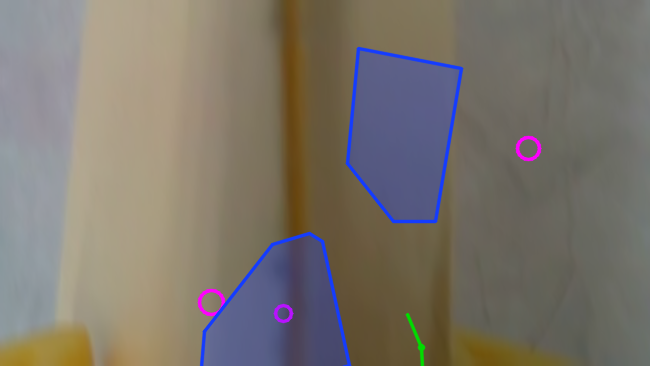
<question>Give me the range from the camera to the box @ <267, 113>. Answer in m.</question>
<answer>0.070</answer>
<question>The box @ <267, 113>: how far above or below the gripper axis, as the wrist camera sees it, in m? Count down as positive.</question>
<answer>-0.043</answer>
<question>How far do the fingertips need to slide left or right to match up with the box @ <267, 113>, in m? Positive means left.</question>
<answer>-0.002</answer>
